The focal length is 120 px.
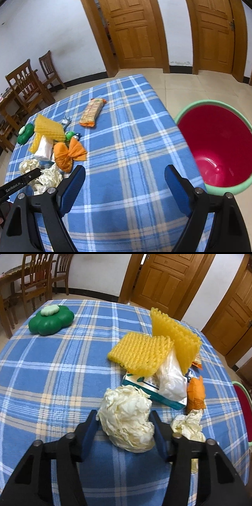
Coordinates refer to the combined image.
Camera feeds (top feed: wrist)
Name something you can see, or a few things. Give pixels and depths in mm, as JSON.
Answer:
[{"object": "orange snack packet", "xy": [93, 112], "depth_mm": 281}]

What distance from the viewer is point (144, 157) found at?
189 millimetres

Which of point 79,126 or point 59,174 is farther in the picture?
point 79,126

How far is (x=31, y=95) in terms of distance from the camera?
43.74 inches

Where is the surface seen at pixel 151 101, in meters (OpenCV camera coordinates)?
(0.063, -0.062, 0.288)

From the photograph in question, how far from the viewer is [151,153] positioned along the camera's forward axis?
0.628 feet

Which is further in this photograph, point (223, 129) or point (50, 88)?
point (50, 88)

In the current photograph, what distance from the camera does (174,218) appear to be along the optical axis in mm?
112

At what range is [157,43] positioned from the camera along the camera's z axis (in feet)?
4.738

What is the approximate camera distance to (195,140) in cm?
36.7

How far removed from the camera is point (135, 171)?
176mm

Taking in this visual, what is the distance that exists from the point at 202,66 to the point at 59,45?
96.94 inches

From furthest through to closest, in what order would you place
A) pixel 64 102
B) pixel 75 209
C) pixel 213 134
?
1. pixel 64 102
2. pixel 213 134
3. pixel 75 209

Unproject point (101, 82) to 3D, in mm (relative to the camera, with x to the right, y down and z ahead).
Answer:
(-399, -711, 1844)

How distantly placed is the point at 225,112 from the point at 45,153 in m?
0.461

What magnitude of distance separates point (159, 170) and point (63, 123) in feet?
0.899

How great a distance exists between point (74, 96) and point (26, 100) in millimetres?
1211

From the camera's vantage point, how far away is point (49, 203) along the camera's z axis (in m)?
0.052
